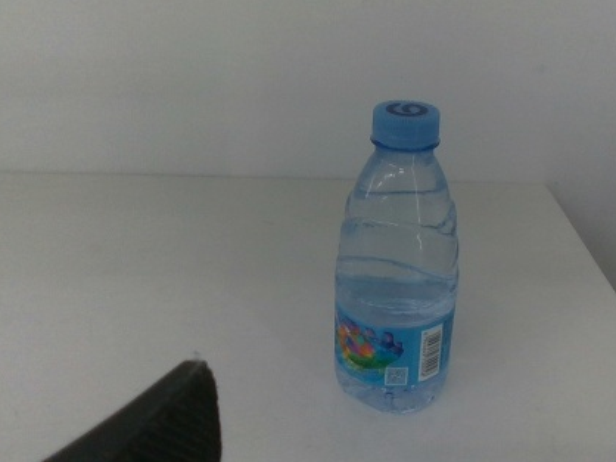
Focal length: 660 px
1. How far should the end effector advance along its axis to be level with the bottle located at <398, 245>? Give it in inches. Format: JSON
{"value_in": 8.0}
